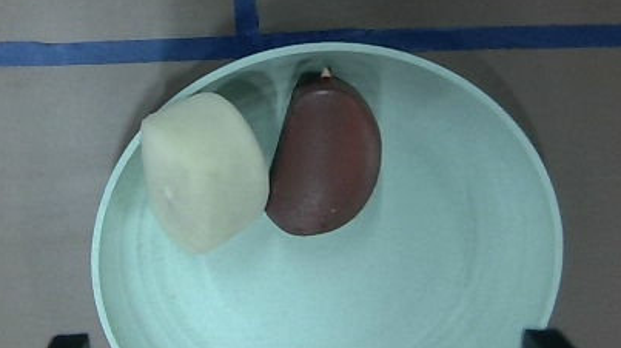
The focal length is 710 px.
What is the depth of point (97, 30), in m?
0.302
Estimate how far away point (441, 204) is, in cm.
32.1
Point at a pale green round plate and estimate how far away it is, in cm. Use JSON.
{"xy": [353, 342], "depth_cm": 34.0}
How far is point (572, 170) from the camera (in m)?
0.321
